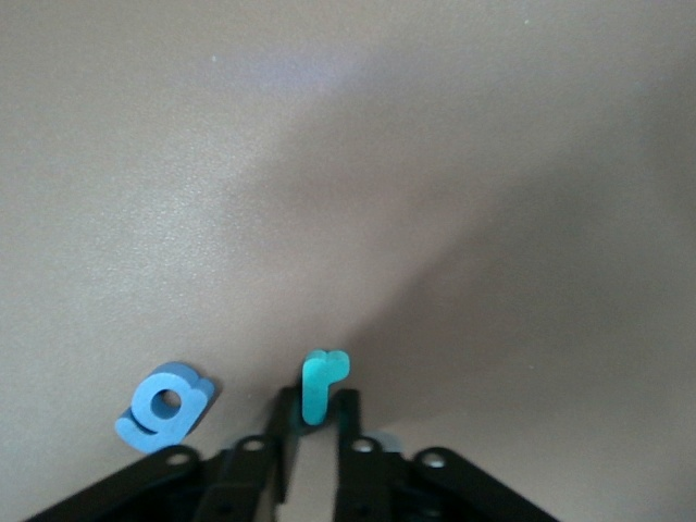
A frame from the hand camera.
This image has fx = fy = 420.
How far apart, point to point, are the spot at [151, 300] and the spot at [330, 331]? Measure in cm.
6.5 centimetres
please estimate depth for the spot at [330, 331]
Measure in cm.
15.5 centimetres
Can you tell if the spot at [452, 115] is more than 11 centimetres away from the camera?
Yes
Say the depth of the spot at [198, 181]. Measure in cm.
14.6 centimetres
